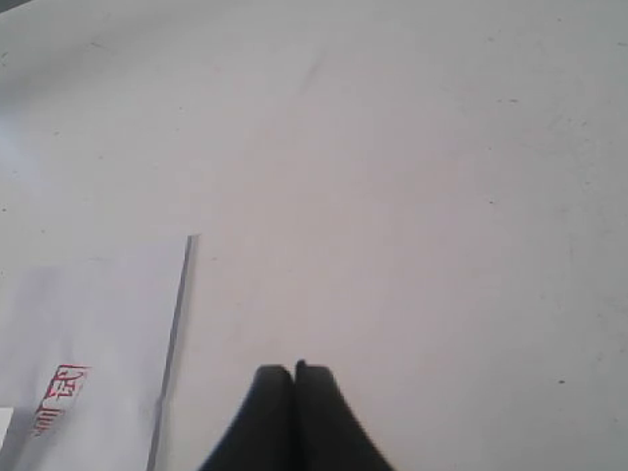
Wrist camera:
Would you say point column 129, row 305 or point column 42, row 2 is farther from the camera?
point column 42, row 2
Would you say point column 603, row 92 or point column 239, row 380 is farther from the camera?
point column 603, row 92
Would you say point column 407, row 213 or point column 210, row 434 is farther from the camera?
point column 407, row 213
Give me the depth of point column 79, row 224. In centimetres, please.
approx. 39.4 centimeters
